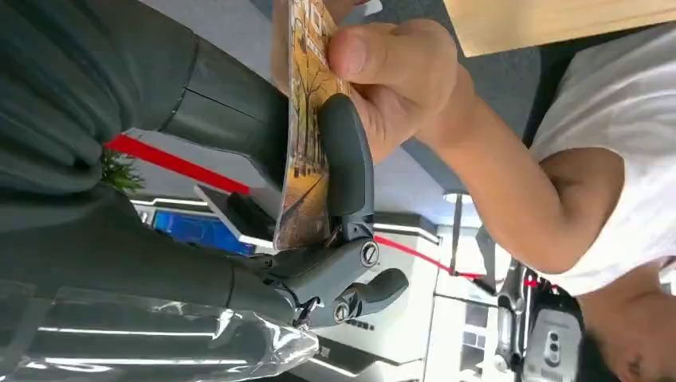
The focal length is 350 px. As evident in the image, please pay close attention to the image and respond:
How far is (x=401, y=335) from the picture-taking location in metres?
4.967

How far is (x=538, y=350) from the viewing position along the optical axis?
136.7 cm

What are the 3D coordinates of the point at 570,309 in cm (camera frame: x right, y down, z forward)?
(92.9, 46.8, 136.8)

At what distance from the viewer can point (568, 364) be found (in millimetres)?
1291

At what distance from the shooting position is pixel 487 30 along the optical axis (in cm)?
42.4

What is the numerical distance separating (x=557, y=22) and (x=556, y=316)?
1356 millimetres

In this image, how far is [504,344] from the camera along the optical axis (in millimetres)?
1553

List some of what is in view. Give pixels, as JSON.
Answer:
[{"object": "card", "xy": [303, 128]}]

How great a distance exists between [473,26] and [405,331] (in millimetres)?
5106

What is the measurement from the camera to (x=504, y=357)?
60.24 inches

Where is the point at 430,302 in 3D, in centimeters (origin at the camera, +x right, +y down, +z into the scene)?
(131.8, 157.6, 495.2)

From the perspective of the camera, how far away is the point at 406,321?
16.361 feet

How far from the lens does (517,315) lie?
1.571m
